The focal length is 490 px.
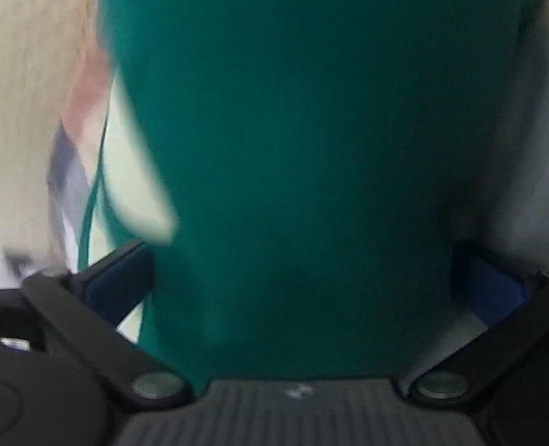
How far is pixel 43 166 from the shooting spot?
1.129 m

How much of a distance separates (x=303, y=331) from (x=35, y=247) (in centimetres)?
134.6

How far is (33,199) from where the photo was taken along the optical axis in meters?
1.181

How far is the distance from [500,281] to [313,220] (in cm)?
4.6

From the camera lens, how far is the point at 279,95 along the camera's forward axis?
0.336 feet

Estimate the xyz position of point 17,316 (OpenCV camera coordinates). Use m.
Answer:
(-0.049, 0.020, 0.083)

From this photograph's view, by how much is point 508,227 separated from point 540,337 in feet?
0.241

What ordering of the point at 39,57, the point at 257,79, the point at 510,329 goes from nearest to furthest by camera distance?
the point at 510,329 → the point at 257,79 → the point at 39,57

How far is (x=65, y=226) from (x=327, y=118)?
38.11 inches

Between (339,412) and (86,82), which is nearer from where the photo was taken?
(339,412)

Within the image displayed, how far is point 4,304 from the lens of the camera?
0.083 metres

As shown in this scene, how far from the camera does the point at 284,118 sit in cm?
10.3

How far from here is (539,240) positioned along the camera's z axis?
0.412ft

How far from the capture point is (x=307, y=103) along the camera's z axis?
10.1cm

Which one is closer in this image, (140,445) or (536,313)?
(140,445)

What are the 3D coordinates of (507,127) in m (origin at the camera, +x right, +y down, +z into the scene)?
(0.071, -0.027, 0.135)

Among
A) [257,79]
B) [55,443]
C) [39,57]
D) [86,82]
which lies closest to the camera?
[55,443]

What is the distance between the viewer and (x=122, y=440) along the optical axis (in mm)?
53

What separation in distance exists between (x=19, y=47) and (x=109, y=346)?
3.606 ft

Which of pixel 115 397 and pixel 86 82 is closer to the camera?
pixel 115 397

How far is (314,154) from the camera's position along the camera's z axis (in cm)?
10.3

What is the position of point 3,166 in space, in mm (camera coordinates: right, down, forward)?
(-693, -116, 1106)
